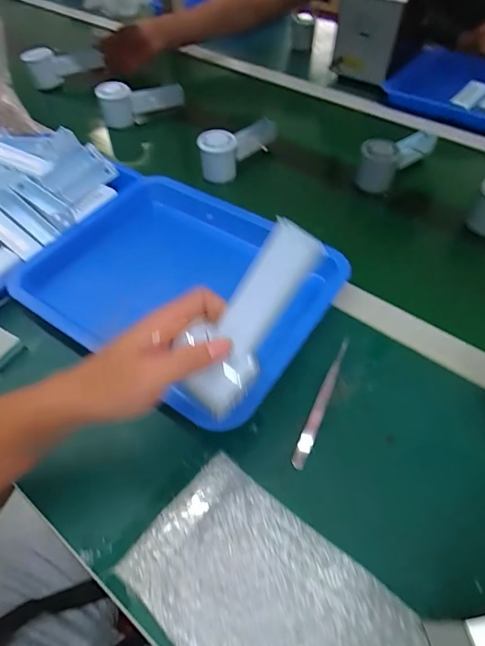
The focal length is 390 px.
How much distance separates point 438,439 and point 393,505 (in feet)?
0.25

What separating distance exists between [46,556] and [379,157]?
67.1 centimetres

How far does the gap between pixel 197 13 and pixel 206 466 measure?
0.92 m

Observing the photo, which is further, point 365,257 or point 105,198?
point 365,257

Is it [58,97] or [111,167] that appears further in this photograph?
[58,97]

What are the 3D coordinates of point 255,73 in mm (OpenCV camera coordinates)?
(29, -556, 880)

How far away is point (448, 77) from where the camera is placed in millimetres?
814

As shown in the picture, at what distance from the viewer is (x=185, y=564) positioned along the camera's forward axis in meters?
0.31

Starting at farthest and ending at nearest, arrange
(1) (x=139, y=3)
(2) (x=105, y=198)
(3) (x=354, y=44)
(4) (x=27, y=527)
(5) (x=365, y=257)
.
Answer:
(1) (x=139, y=3), (3) (x=354, y=44), (5) (x=365, y=257), (2) (x=105, y=198), (4) (x=27, y=527)

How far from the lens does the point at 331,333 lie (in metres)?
0.41

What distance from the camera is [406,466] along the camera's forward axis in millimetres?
370

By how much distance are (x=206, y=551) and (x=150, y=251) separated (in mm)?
370

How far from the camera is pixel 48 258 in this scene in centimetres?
48.8

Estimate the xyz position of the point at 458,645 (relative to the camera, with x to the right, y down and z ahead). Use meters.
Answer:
(0.149, 0.223, 0.273)

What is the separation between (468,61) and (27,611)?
4.008 feet

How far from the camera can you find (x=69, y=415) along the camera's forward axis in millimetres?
264

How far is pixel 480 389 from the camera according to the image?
1.294 feet

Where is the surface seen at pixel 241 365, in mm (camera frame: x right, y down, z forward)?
(-1, 32, 293)

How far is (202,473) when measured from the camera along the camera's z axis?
13.95 inches

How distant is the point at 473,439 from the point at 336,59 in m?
0.78

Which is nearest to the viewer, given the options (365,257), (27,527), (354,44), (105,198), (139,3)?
(27,527)

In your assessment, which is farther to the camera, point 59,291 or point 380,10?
point 380,10

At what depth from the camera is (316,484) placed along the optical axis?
367mm
